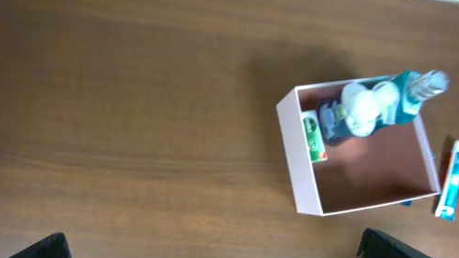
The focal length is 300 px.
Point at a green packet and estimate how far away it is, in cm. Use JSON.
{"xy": [317, 150], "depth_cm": 50.5}
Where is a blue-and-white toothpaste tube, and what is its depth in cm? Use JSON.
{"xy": [445, 211], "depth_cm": 53.2}
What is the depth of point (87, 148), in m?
0.492
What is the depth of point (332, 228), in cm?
51.2
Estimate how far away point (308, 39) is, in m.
0.575
